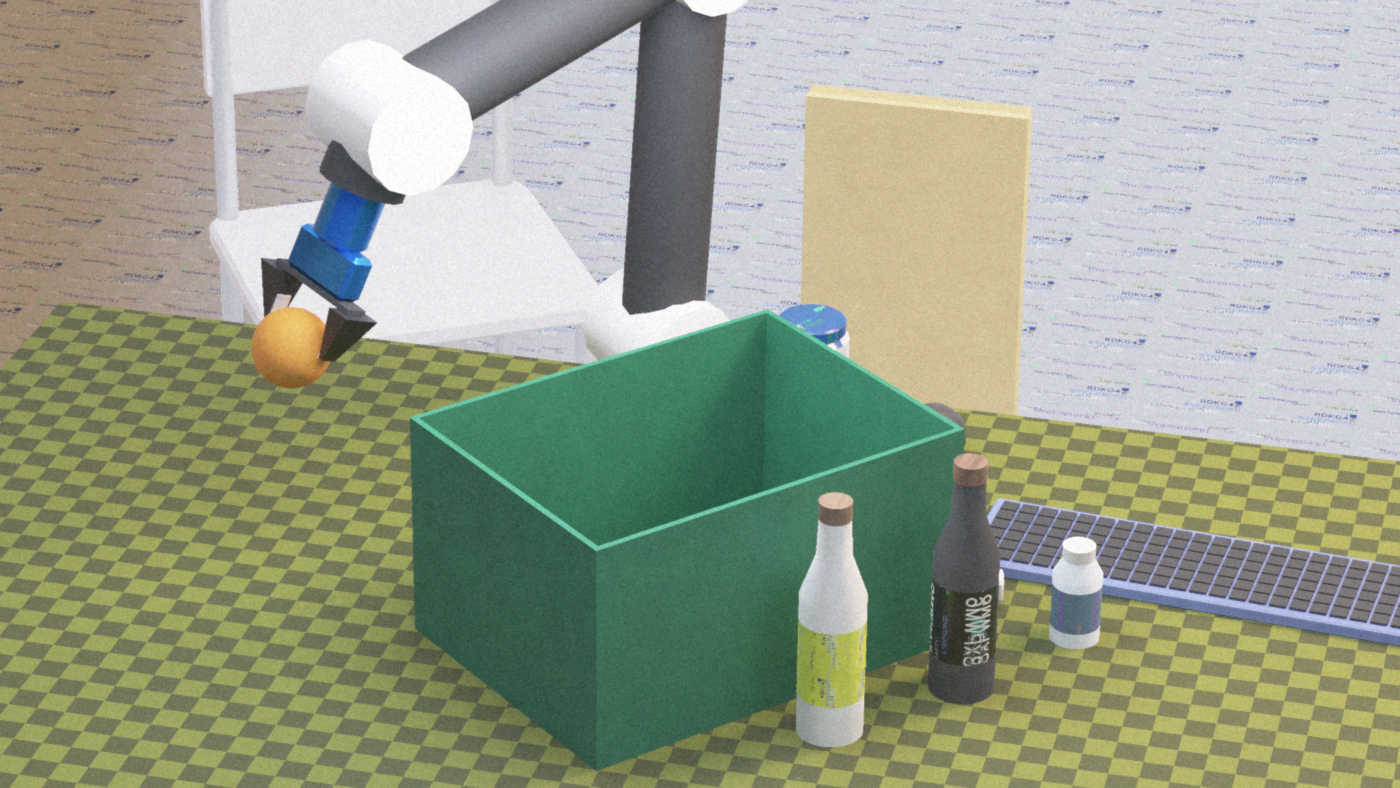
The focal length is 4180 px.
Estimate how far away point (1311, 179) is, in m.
6.846
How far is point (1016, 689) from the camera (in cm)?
378.5
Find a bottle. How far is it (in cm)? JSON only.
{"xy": [1076, 596], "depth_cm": 382.5}
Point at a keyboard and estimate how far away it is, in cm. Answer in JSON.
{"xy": [1207, 571], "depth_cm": 394.8}
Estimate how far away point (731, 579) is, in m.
3.662
